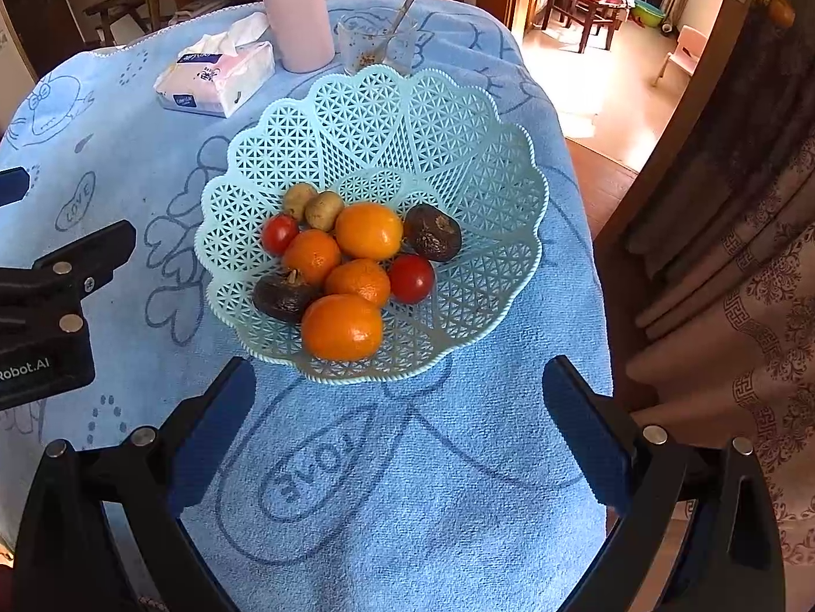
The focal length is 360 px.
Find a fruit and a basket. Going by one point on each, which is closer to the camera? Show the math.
Fruit: pixel (367, 230), depth: about 21.0 cm
Basket: pixel (457, 122), depth: about 23.7 cm
Compare the depths: 21.0 < 23.7
Closer: fruit
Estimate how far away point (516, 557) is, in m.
0.132
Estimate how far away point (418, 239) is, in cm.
20.6
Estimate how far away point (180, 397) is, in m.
0.198
